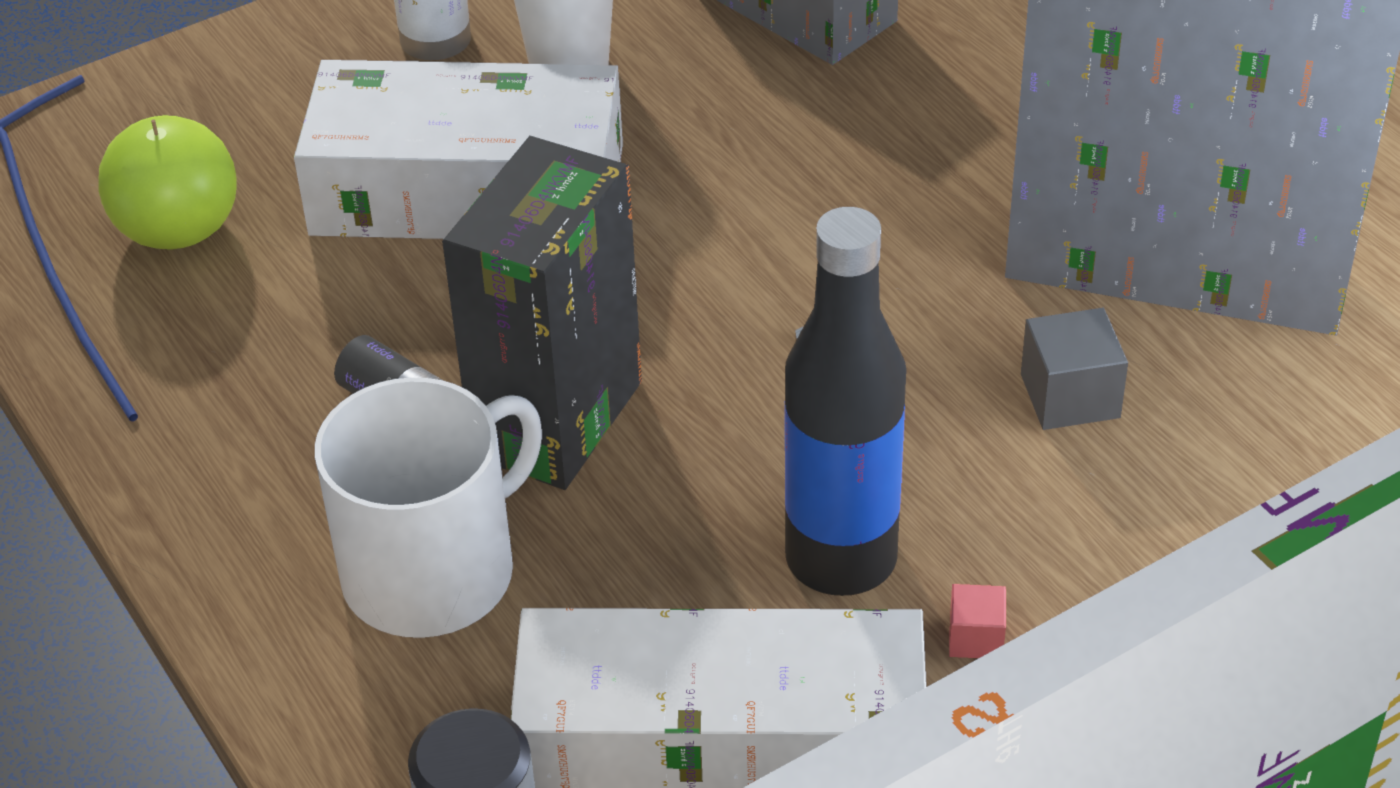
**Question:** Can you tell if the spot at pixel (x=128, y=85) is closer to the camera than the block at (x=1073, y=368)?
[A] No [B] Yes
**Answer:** A

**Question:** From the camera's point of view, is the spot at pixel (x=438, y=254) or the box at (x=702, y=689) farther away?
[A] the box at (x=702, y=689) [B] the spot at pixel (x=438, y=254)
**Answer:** B

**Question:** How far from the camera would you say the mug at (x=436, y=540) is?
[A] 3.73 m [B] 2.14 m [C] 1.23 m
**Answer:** C

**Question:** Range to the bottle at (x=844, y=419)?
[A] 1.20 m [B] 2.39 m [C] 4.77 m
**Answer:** A

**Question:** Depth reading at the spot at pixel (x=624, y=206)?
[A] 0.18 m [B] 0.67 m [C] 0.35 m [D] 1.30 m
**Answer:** D

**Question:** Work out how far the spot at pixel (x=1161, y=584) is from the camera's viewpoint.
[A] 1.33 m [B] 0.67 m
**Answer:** B

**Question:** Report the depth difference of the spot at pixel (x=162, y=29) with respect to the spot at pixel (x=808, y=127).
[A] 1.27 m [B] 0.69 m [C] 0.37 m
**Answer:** A

